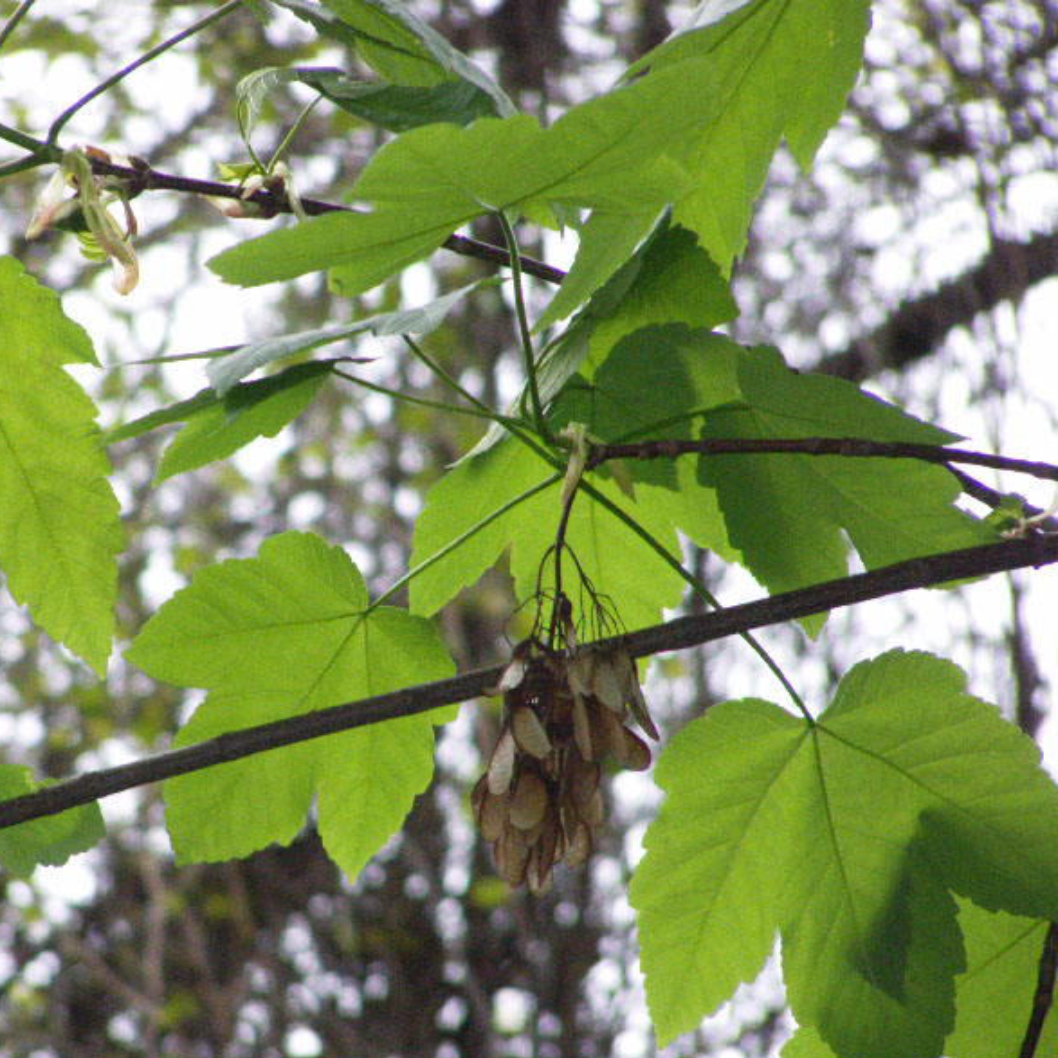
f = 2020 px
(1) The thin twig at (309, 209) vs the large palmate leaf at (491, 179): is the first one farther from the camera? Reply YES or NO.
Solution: YES.
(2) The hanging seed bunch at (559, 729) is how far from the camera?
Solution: About 64.4 cm.
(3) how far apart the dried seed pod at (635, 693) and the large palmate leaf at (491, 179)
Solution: About 16.5 cm.
